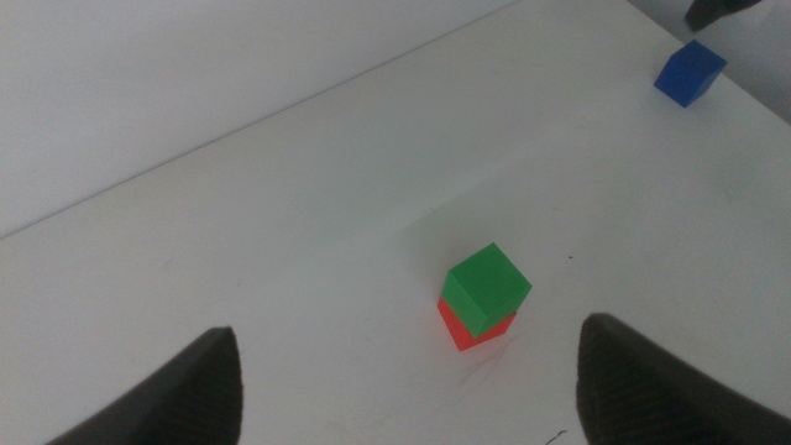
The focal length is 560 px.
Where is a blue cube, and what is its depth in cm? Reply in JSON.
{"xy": [693, 67], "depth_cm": 70.5}
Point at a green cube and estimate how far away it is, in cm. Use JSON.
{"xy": [487, 286], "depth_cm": 46.1}
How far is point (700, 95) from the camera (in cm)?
72.2
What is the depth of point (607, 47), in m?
0.778
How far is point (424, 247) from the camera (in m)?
0.601
